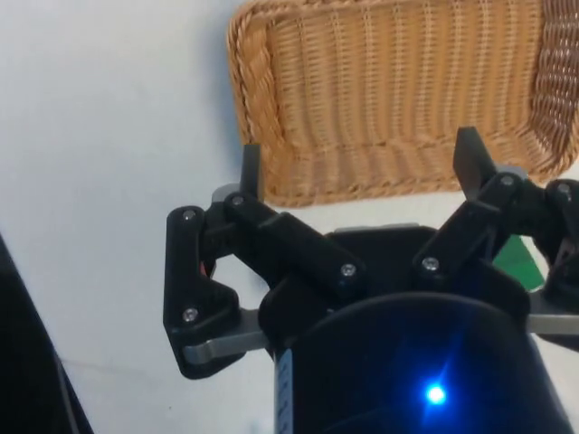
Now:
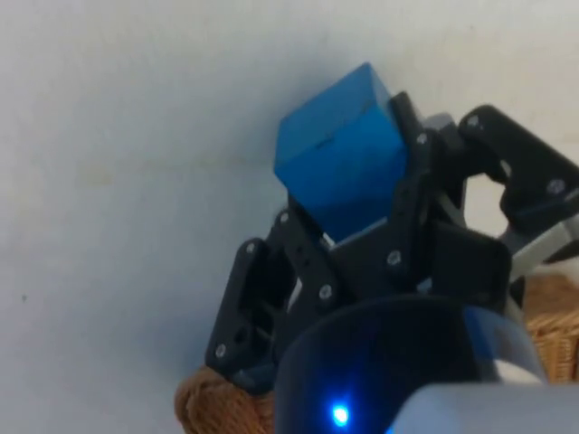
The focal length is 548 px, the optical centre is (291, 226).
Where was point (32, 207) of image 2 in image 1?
out of view
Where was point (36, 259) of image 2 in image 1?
out of view
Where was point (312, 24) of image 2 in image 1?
out of view
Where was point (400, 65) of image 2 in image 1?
out of view
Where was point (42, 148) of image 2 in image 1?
out of view
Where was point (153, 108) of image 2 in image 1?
out of view
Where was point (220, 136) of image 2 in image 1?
out of view
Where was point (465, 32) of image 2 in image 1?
out of view
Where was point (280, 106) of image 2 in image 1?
out of view
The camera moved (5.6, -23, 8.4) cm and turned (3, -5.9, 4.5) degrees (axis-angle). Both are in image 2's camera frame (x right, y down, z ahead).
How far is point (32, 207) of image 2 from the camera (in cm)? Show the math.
In image 1: out of view, so can't triangulate
Depth ≈ 33.7 cm
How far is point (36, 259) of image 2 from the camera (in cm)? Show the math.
In image 1: out of view, so can't triangulate
Depth ≈ 36.0 cm
